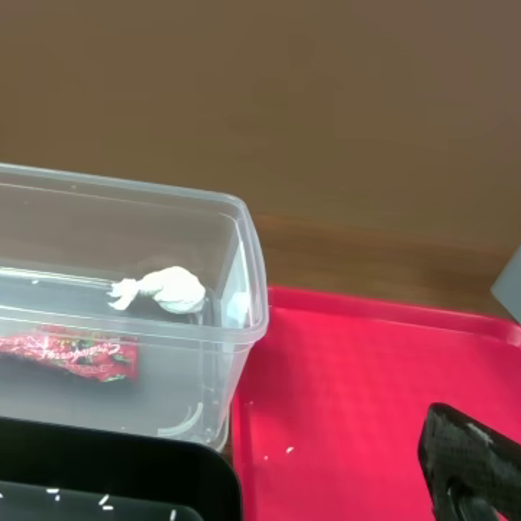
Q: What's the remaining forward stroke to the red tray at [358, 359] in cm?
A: Around 24.4 cm to go.
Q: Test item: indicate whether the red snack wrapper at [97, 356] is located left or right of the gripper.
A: My answer: left.
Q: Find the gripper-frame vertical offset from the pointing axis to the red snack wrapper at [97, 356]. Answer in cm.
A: Move the gripper 13.5 cm down.
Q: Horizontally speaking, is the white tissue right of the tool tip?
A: No.
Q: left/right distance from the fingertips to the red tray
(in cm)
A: Best guess: 13.5 cm right.
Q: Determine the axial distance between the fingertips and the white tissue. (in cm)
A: Around 27.0 cm forward.
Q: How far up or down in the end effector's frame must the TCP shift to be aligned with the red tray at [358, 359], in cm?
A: The gripper should go 17.3 cm down.
